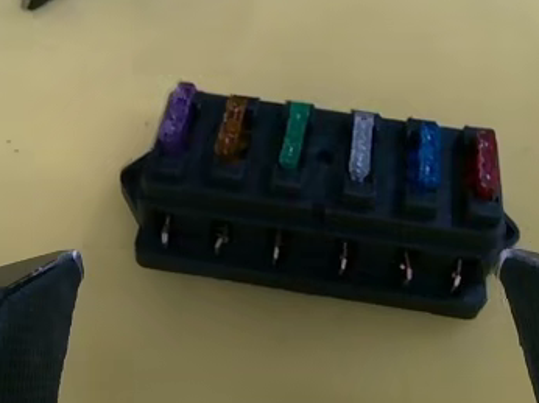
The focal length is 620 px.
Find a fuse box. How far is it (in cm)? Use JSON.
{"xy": [365, 207], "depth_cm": 14.8}
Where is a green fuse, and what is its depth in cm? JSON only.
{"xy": [299, 111], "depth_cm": 15.8}
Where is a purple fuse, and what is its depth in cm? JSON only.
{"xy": [175, 123], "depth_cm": 15.8}
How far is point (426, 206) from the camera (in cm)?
14.5
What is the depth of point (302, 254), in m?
0.16
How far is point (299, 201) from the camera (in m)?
0.15
